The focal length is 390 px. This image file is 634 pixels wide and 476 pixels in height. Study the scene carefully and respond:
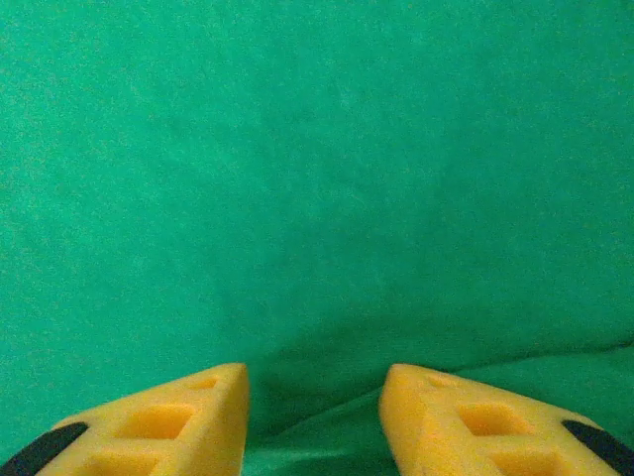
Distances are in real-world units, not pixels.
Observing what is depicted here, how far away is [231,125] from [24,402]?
0.373 feet

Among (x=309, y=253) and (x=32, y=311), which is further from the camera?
(x=32, y=311)

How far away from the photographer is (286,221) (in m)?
0.096

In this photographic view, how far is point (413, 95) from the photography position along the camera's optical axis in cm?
8.6

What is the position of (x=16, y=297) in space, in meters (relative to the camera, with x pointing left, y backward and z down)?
(0.099, -0.125, 0.020)

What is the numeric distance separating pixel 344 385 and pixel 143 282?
63 mm

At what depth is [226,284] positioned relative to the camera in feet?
0.334

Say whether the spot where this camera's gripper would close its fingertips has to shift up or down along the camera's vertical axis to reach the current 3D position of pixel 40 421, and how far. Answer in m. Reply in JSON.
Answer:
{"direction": "down", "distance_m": 0.025}

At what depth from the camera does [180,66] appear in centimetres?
10.4

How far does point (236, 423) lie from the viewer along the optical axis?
0.267 ft

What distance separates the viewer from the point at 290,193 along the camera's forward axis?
96mm

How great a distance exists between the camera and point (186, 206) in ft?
0.344

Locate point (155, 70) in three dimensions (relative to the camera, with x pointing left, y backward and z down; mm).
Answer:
(46, -107, -45)

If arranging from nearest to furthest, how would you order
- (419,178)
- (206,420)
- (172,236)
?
(206,420), (419,178), (172,236)

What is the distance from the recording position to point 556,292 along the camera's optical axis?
3.08 inches

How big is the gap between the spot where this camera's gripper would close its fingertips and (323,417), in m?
0.011

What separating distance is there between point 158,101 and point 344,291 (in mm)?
73

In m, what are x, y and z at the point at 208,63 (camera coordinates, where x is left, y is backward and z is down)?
(0.030, -0.101, -0.045)

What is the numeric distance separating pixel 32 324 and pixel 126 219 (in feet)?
0.168

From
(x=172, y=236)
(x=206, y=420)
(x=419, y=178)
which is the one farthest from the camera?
(x=172, y=236)

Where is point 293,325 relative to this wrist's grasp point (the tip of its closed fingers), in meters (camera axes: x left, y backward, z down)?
(0.007, -0.003, -0.013)

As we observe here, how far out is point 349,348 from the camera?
93 millimetres

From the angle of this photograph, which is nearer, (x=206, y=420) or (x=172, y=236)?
(x=206, y=420)

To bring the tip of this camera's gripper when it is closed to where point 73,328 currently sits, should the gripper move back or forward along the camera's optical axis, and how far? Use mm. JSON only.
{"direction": "forward", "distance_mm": 25}

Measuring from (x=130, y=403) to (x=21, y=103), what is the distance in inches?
4.23

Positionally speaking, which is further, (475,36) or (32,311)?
(32,311)
